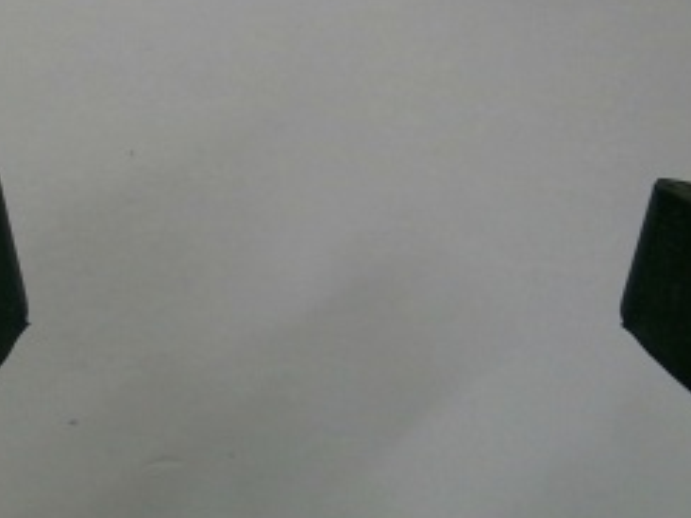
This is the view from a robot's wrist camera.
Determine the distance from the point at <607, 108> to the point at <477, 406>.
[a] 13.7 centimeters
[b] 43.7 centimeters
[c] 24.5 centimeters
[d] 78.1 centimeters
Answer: a
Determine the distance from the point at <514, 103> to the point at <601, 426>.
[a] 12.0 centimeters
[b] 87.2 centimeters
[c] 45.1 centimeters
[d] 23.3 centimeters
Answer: a
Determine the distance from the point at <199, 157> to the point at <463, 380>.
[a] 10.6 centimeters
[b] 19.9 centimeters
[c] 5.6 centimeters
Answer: a
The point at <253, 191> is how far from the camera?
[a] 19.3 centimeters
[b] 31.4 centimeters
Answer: a
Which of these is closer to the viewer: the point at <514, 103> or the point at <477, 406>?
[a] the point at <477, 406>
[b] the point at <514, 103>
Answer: a
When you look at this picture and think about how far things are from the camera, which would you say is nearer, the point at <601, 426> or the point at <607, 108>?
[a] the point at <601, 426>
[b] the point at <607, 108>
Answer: a
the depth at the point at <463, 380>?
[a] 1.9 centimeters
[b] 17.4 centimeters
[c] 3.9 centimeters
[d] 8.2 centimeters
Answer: b
